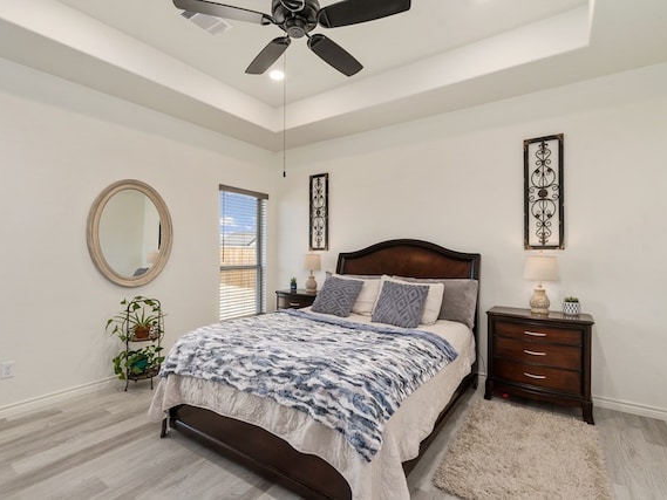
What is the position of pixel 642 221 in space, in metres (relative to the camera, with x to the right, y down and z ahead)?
(2.53, -0.23, 3.02)

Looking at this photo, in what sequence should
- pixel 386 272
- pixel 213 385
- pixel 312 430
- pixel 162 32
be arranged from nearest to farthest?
1. pixel 312 430
2. pixel 213 385
3. pixel 162 32
4. pixel 386 272

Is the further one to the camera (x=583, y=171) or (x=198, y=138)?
(x=198, y=138)

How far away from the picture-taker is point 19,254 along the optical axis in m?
3.00

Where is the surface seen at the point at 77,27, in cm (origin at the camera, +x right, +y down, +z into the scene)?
(-195, -170, 282)

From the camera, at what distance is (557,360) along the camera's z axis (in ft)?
9.70

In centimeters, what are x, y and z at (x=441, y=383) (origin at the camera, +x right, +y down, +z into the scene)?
(72, 90, 248)

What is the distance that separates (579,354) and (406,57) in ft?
9.65

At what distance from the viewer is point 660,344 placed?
2955mm

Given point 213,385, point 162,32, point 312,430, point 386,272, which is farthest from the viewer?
point 386,272

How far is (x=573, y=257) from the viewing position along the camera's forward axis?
3289 mm

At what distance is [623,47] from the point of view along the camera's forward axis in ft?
9.04

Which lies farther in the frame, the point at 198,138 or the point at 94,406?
the point at 198,138

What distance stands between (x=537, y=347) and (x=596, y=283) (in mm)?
797

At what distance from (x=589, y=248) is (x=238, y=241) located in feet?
12.8

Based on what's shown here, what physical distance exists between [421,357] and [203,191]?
3.28m

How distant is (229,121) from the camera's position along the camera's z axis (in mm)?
4217

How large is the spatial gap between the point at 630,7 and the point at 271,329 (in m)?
3.24

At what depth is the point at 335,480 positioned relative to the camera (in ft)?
5.89

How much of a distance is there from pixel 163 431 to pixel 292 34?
2.83 meters

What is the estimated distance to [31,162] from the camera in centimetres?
307

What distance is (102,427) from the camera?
276 centimetres

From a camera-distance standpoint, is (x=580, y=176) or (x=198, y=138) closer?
(x=580, y=176)
